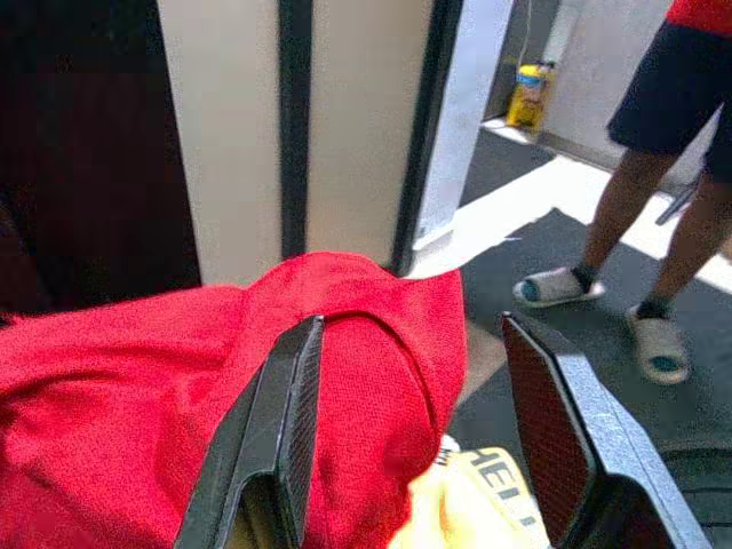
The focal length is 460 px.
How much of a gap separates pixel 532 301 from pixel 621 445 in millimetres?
1183

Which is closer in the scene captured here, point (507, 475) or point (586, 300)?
point (507, 475)

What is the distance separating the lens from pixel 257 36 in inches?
27.71

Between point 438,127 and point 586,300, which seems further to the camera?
point 586,300

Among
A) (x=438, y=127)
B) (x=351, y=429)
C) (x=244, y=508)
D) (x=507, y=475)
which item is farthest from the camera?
(x=438, y=127)

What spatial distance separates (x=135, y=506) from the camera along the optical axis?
16.3 cm

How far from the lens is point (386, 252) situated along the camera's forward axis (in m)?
1.184

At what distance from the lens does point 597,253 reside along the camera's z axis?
3.755ft

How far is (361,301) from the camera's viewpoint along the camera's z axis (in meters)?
0.224

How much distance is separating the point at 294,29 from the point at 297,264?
0.590 metres

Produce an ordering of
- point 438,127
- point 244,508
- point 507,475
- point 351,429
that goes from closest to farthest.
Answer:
point 244,508 < point 351,429 < point 507,475 < point 438,127

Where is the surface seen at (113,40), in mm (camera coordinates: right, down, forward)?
(-177, -159, 322)

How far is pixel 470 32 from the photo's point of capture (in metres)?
0.943

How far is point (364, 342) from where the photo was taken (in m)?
0.203

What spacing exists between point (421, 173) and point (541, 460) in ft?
3.322

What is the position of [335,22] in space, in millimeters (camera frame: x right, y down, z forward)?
(-52, -410, 768)

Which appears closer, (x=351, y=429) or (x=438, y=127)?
(x=351, y=429)

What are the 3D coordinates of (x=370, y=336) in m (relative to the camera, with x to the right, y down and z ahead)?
(0.001, 0.030, 0.204)

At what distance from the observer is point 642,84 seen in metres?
0.897

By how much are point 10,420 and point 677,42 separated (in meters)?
1.073

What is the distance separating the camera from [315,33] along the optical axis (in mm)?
758

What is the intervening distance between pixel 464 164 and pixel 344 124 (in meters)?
0.418
